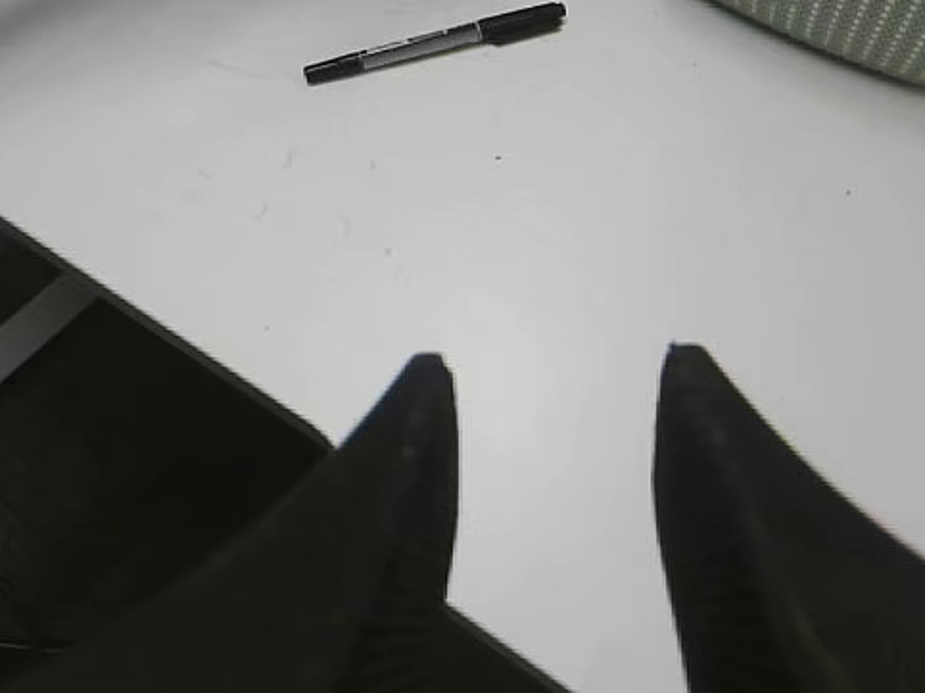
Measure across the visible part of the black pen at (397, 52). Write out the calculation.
True span ≈ 13.6 cm
Edges: (304, 74), (566, 14)
Apparent span = √((566 − 304)² + (74 − 14)²) = 269 px
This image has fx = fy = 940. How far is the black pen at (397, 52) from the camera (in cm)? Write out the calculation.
Distance = focal length × true span / apparent span = 940 × 13.6 / 269 = 47.5 cm
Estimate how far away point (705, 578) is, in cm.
9.4
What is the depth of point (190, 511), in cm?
100.8
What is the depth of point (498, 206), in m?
0.418
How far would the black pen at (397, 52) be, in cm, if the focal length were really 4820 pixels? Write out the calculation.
Distance = focal length × true span / apparent span = 4820 × 13.6 / 269 = 243.7 cm
